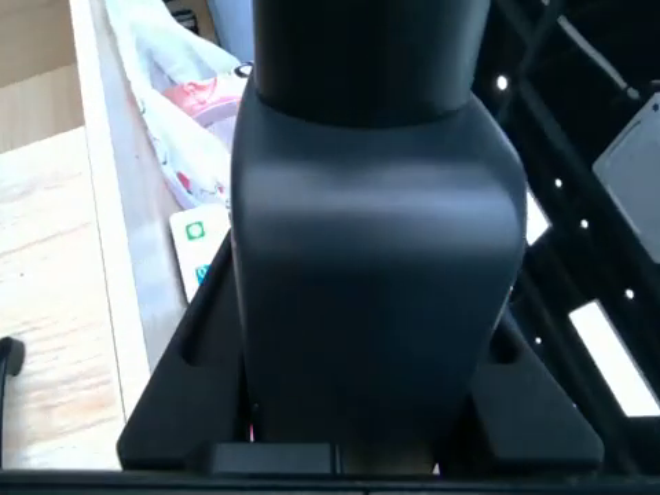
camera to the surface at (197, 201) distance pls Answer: 52 cm
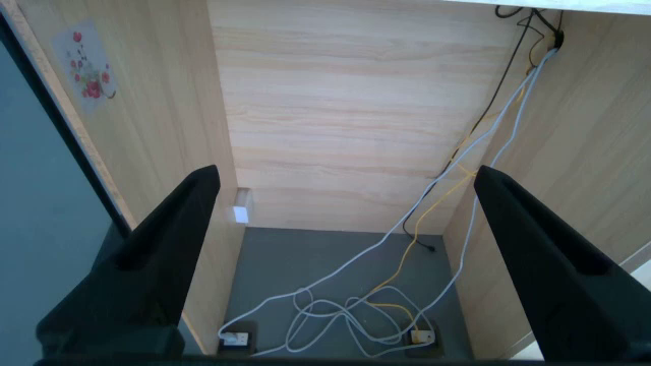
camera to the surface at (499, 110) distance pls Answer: 90 cm
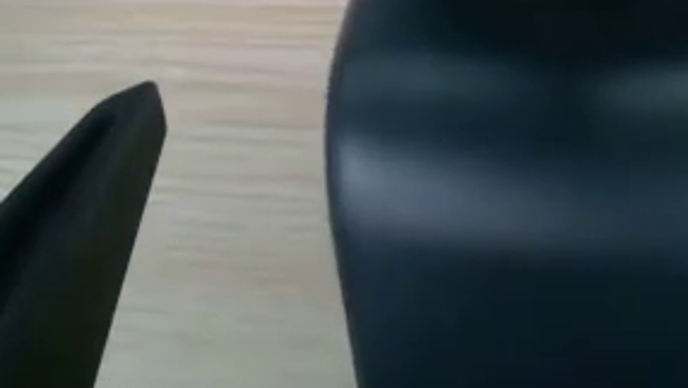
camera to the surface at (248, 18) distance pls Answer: 27 cm
